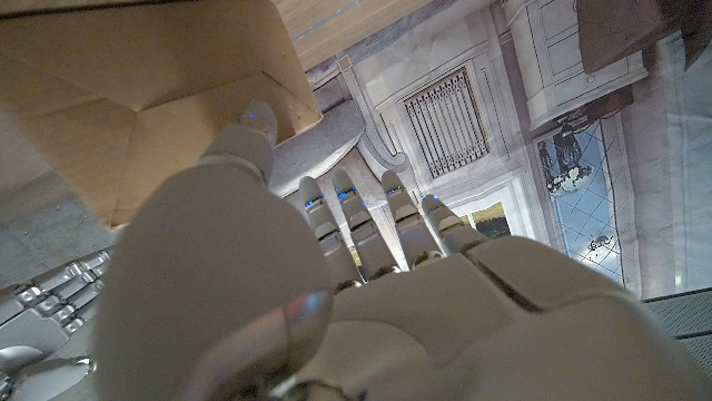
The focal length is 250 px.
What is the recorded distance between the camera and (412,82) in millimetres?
556

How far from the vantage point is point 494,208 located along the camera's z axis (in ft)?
2.072

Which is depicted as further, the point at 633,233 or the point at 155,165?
the point at 633,233

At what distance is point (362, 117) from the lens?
1.951 feet

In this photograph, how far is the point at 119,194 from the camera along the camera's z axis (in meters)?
0.121

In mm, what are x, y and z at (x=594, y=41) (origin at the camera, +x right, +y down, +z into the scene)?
(475, -301, 486)

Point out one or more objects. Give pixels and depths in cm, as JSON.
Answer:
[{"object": "package", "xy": [135, 67], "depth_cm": 12.4}]

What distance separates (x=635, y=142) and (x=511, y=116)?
265 mm

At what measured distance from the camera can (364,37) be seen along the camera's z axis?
1.696 feet

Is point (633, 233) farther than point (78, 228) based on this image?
No

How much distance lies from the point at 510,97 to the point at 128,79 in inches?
25.26

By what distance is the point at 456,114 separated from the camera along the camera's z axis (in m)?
0.565

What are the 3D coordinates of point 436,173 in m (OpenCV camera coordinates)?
(0.211, -0.081, 0.620)

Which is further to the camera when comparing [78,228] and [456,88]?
[78,228]

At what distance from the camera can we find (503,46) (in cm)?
51.0

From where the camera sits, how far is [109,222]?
0.119 m

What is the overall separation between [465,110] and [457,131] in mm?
44

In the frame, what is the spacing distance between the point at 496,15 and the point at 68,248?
1.237 meters
